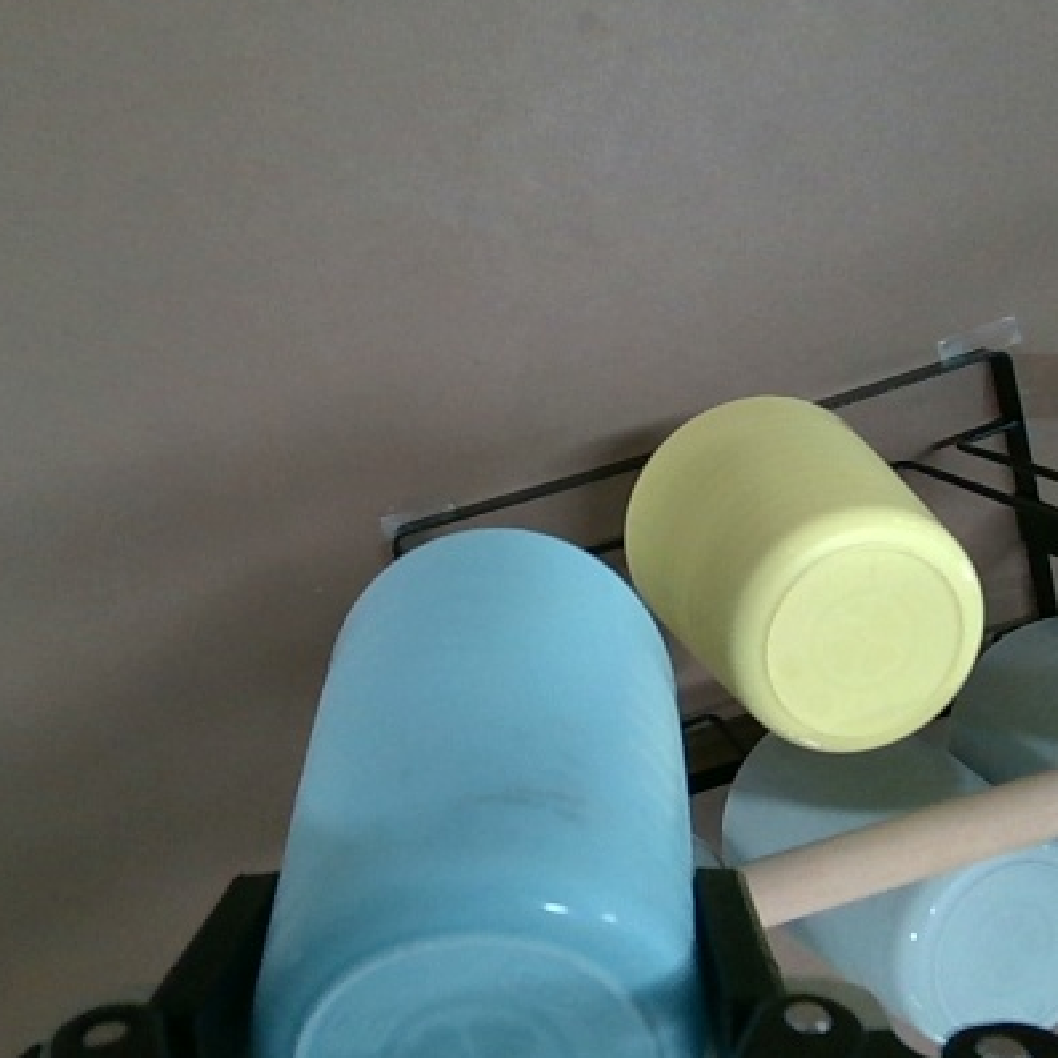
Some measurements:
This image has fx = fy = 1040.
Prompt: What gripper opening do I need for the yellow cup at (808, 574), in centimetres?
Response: About 6.1 cm

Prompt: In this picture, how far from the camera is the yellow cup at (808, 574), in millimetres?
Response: About 218 mm

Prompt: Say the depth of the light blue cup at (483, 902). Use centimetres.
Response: About 12.5 cm

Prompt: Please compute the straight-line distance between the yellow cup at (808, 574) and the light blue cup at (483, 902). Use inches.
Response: About 4.6 in

